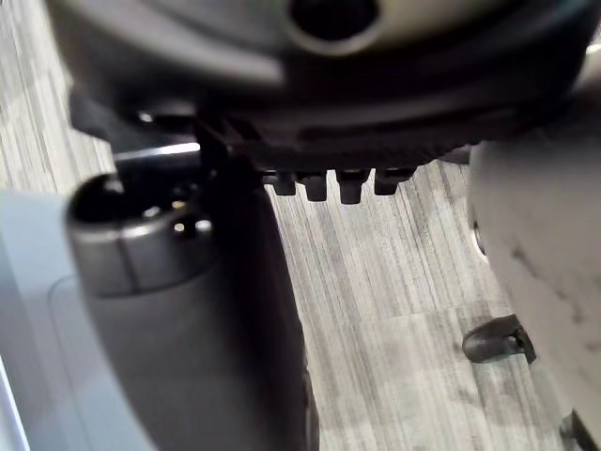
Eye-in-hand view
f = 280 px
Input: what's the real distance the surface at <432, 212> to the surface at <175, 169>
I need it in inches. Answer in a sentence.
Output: The surface at <432, 212> and the surface at <175, 169> are 22.4 inches apart.
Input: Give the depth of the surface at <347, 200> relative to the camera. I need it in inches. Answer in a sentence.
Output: The picture puts the surface at <347, 200> at a depth of 5.0 inches.
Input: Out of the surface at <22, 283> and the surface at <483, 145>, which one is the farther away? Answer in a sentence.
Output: As for the surface at <22, 283> and the surface at <483, 145>, the farther away is the surface at <22, 283>.
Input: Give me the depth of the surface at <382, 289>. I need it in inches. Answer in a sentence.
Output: The range from the camera to the surface at <382, 289> is 24.1 inches.
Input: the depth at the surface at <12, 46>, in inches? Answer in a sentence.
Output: The distance between the lens and the surface at <12, 46> is 35.3 inches.
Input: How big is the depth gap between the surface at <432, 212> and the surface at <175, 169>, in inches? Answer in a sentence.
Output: The camera's distance to the surface at <432, 212> is greater than its distance to the surface at <175, 169> by 19.8 inches.
